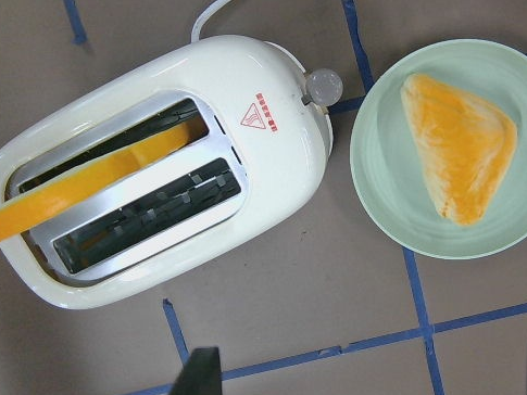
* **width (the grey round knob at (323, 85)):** 0.023 m
